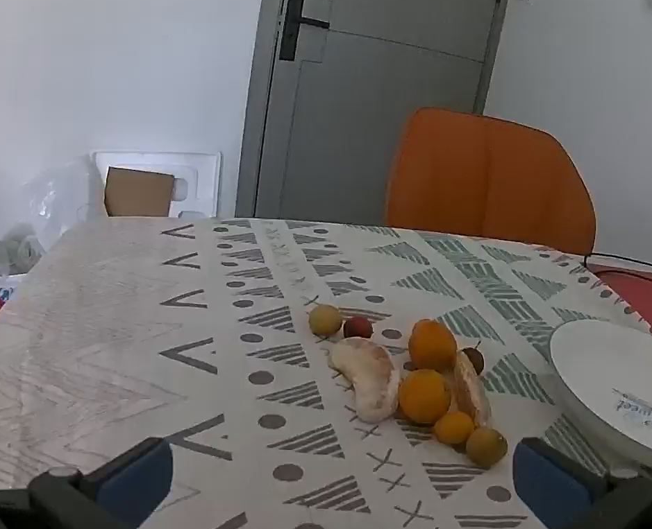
Which one's nearer, the spot at [131, 28] or the spot at [360, 83]?
the spot at [131, 28]
How distant is the spot at [131, 28] from the spot at [360, 83]? Round it.
0.8 metres
Compute the norm of the vector from the spot at [353, 12] to the spot at [364, 105]. Round it.
0.4 metres
What's the distance to the spot at [364, 105] from the camera position? Round it.
1.8 metres
How far is the spot at [509, 177] from where the picture was taken? Round it.
1.0 metres
Find the distance between the spot at [644, 181] and the camera. Round it.
1.1 metres
